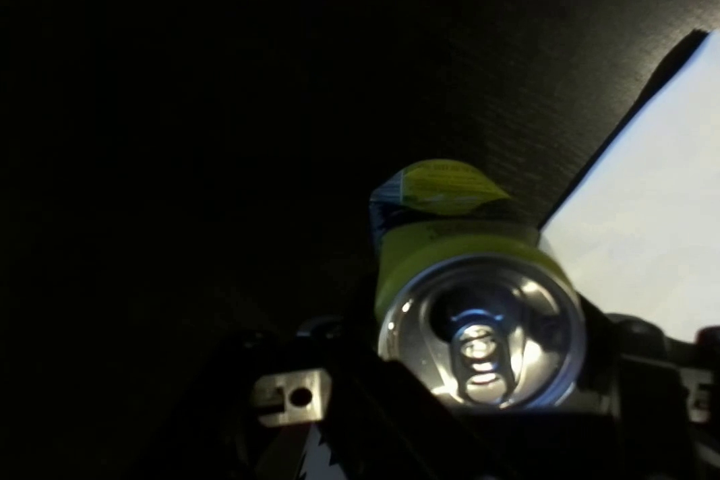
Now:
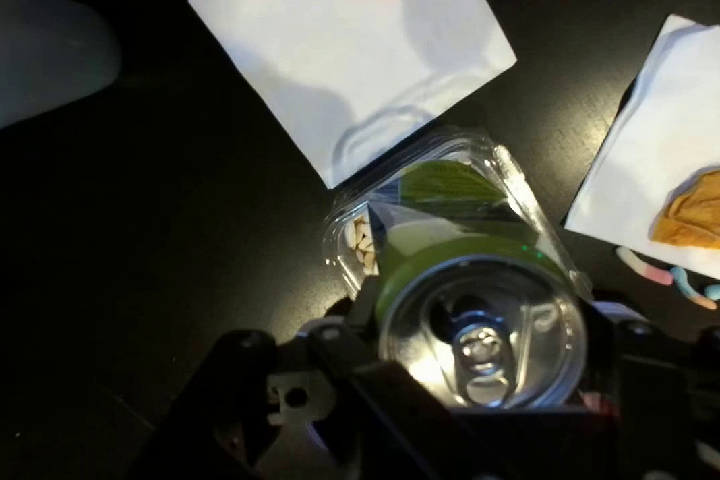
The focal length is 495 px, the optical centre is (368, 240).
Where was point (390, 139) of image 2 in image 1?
out of view
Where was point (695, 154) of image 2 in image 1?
out of view
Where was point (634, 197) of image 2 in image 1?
out of view
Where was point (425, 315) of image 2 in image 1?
moved
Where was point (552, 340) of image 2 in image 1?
moved
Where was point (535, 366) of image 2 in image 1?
moved
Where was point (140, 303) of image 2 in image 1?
out of view
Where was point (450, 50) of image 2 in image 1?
out of view
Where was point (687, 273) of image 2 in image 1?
out of view
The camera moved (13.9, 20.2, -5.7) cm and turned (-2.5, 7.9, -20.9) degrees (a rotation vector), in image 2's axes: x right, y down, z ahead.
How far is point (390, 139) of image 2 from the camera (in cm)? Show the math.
Match in image 1: out of view, so can't triangulate
Depth ~ 37.4 cm
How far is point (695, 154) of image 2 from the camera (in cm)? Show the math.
Match in image 1: out of view, so can't triangulate
Depth ~ 37.0 cm
